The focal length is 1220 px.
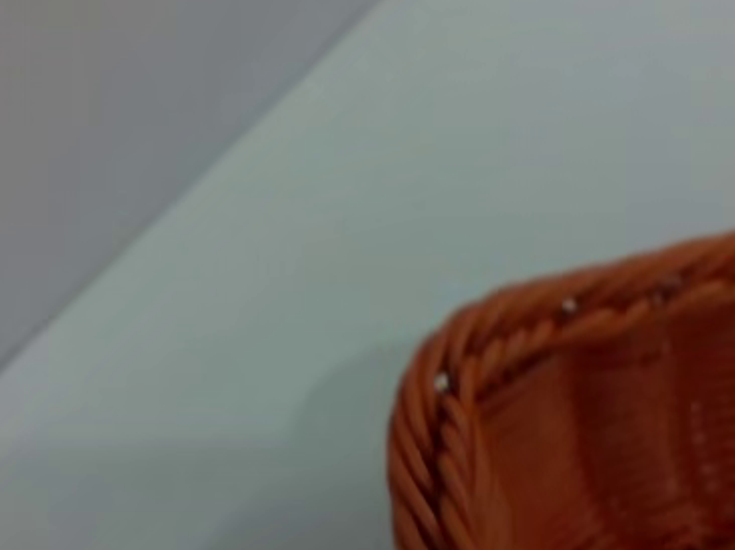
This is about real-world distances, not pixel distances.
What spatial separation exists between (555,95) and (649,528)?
0.150 meters

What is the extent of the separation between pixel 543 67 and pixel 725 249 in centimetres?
13.1

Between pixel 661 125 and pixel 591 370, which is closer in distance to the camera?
pixel 591 370

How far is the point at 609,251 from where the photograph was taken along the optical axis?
0.378 m

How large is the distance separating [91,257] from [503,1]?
165mm

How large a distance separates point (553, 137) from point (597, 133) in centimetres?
1.4

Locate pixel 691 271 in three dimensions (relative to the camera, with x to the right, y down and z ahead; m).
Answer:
(0.076, 0.000, 0.295)

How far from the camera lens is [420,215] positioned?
1.247ft

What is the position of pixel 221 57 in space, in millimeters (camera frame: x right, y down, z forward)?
(-42, -63, 358)

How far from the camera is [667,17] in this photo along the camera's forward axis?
41.9 cm

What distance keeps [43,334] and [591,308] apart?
16.2cm

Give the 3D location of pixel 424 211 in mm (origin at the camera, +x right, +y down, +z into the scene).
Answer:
(18, -19, 381)

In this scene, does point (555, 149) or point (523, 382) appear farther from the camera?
point (555, 149)

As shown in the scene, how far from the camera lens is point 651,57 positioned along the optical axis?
16.20 inches

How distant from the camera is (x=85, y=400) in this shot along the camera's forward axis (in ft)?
1.137

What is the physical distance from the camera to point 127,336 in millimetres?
356

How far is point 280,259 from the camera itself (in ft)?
1.211

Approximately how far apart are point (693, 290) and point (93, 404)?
16.7 centimetres

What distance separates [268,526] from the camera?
1.074 ft

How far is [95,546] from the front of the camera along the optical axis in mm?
326
